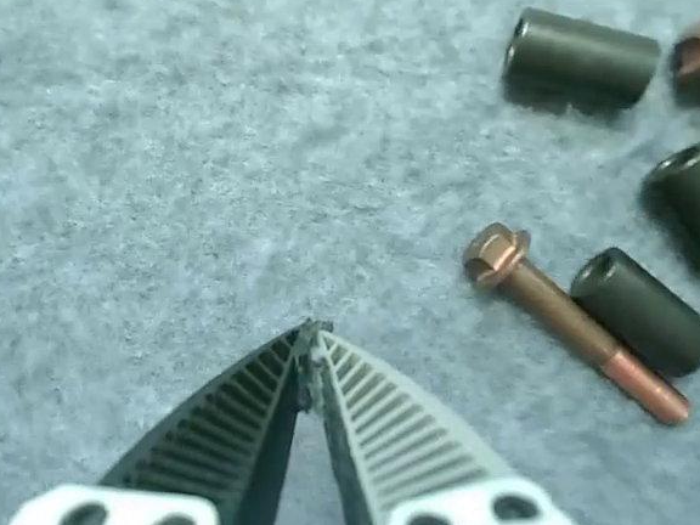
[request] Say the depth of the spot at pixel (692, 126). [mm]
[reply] 151 millimetres.
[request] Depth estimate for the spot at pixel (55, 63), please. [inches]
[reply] 6.4 inches.
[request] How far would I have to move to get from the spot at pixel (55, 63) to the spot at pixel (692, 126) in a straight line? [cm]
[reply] 18.2 centimetres.
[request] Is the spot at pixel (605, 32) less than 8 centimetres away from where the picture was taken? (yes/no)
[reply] No.
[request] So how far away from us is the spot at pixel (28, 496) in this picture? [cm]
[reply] 17.4 centimetres.
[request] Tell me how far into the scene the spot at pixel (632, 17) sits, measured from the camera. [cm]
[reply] 14.9 centimetres.
